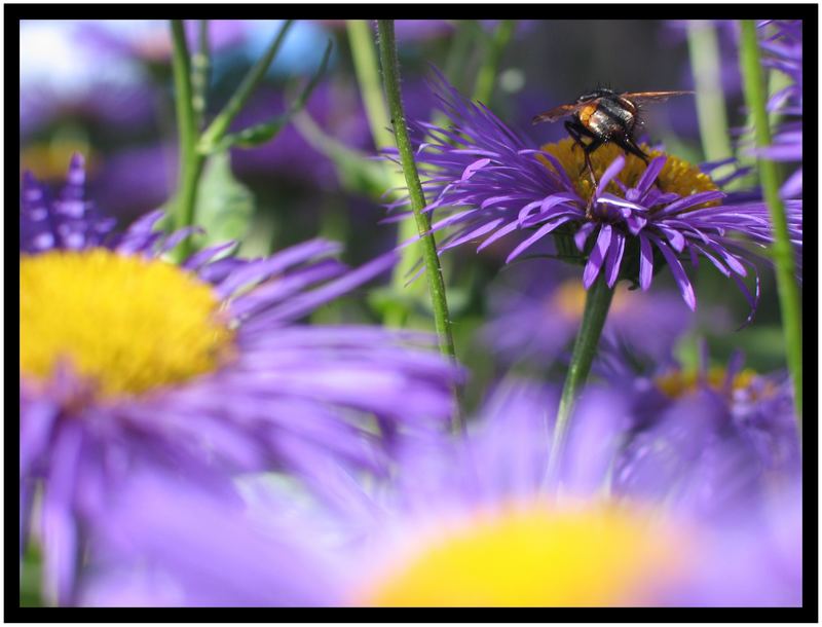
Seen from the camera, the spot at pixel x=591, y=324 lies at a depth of 15.8 cm.
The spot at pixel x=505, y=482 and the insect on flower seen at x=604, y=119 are 4.8 cm apart.
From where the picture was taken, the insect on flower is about 16.3 cm away.
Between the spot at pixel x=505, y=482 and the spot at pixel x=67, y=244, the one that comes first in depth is the spot at pixel x=505, y=482.
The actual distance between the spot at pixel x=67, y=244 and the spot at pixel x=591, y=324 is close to 5.0 cm.
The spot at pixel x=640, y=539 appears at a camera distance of 11.7 cm.
